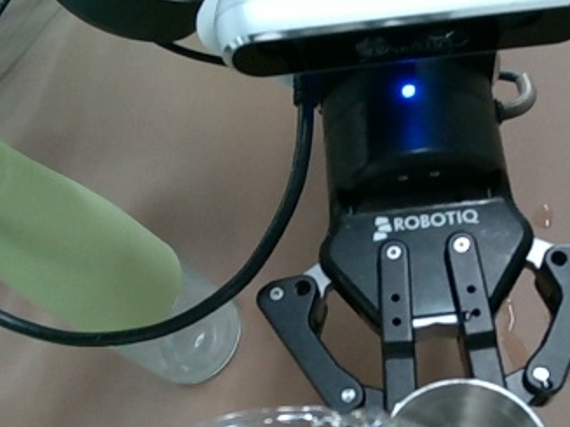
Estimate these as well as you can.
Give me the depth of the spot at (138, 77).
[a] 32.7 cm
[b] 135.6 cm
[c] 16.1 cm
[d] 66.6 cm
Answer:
[d]
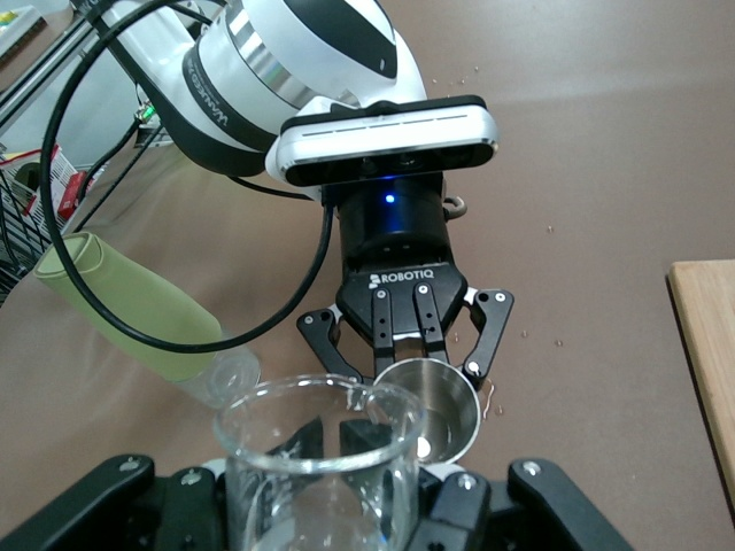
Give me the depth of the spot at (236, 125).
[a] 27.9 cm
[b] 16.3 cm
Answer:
[a]
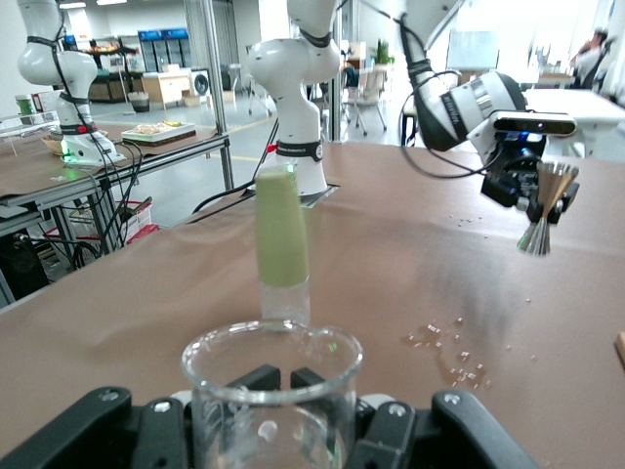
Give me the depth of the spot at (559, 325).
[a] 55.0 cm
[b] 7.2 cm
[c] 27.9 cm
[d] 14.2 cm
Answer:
[a]
